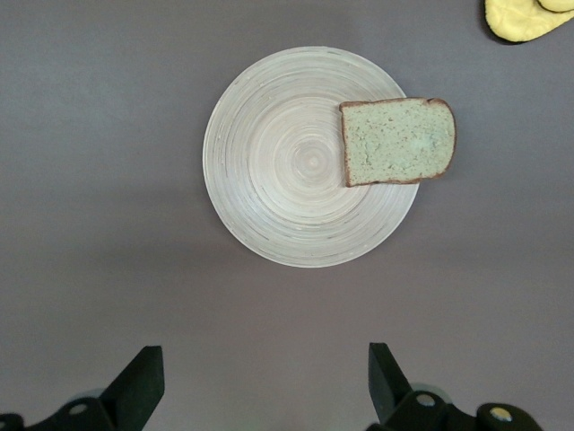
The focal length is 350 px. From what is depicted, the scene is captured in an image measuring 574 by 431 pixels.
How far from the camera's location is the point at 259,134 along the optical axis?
0.492 meters

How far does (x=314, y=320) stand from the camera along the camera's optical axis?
573mm

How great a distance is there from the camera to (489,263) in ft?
1.775

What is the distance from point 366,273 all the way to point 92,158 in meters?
0.455

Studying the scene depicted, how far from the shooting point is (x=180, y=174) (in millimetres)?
524

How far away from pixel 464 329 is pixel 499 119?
333 millimetres

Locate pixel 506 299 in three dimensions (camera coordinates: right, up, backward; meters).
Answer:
(0.348, -0.129, -0.554)

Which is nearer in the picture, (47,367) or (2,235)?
(2,235)

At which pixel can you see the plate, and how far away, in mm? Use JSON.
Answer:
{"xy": [297, 162], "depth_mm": 506}

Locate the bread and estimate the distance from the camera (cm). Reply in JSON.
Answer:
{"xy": [398, 140], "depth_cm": 45.4}

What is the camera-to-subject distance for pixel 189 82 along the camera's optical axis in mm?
492

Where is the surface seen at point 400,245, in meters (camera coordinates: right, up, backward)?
(0.173, -0.041, -0.542)

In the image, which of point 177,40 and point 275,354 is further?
point 275,354

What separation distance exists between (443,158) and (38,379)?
0.758 metres

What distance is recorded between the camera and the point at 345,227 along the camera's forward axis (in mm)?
514

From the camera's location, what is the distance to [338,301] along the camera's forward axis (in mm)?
565

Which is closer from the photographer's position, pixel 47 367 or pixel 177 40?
pixel 177 40

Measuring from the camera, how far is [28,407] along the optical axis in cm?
62.8

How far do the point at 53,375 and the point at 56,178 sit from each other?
0.356m
